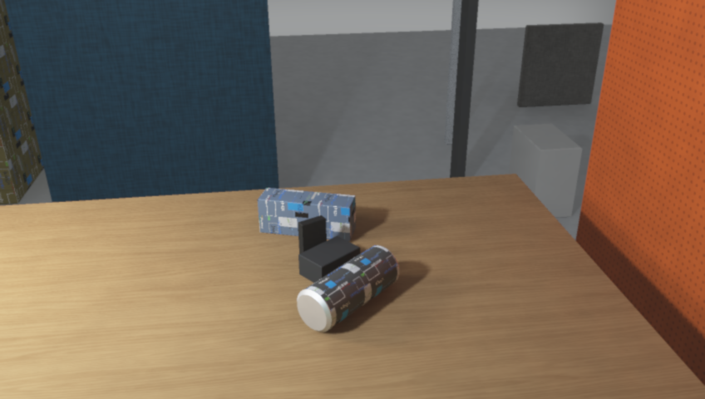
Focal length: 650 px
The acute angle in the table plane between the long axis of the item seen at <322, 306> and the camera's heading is 40°.
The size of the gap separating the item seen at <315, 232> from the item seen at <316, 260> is 8mm.
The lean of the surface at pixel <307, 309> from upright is 0°.
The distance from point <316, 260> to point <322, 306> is 114mm.
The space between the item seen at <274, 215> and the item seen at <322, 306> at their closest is 89mm.
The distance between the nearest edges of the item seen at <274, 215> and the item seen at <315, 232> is 36mm.
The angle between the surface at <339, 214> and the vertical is 0°.
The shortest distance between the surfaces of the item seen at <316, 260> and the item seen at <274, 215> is 39mm.
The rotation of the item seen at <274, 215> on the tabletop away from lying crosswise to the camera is 12°.
